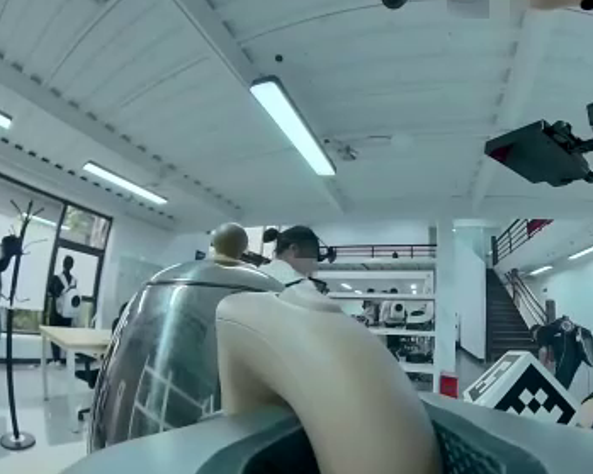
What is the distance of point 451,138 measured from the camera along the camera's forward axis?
2.237m

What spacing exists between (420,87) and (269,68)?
1189 mm

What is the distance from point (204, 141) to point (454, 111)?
2.640m

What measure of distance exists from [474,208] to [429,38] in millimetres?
2559

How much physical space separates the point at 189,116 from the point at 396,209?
2.933 m

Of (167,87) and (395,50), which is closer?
(395,50)

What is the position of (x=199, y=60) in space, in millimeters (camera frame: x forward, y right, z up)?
(1902, -812, 1387)

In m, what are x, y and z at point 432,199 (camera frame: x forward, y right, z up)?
(3.470, 1.978, 0.610)

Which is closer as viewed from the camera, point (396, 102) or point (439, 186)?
point (396, 102)

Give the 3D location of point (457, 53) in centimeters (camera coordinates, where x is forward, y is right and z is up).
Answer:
(139.8, 102.1, 133.9)

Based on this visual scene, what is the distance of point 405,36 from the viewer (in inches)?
55.93

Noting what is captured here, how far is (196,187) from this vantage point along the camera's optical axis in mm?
4059

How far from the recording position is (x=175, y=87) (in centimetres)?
220.0

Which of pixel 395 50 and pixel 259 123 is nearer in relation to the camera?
pixel 395 50

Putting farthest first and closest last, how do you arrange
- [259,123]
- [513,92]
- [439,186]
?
[439,186] > [259,123] > [513,92]

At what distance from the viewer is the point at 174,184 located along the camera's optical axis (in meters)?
3.696

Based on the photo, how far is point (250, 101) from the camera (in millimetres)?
2310

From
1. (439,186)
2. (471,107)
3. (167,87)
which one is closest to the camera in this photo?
(471,107)

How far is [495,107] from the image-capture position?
5.573 ft

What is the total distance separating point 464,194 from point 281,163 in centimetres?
260.5

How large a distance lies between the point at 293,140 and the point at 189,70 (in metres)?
1.058

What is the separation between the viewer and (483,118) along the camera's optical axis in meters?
1.854

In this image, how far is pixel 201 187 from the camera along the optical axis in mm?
4155
